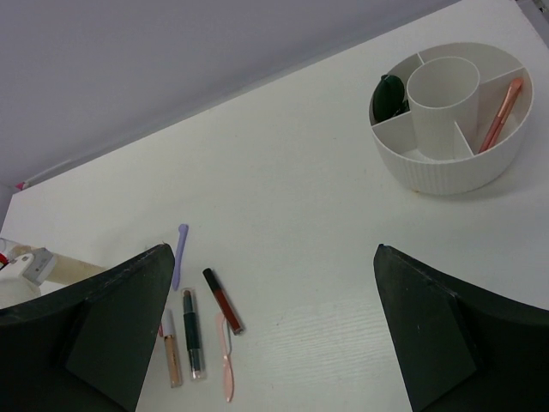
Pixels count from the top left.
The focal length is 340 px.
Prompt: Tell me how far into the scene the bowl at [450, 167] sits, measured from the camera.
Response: about 310 millimeters

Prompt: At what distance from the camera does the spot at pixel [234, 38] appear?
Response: about 562 millimeters

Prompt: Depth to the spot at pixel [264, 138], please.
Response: about 545 millimeters

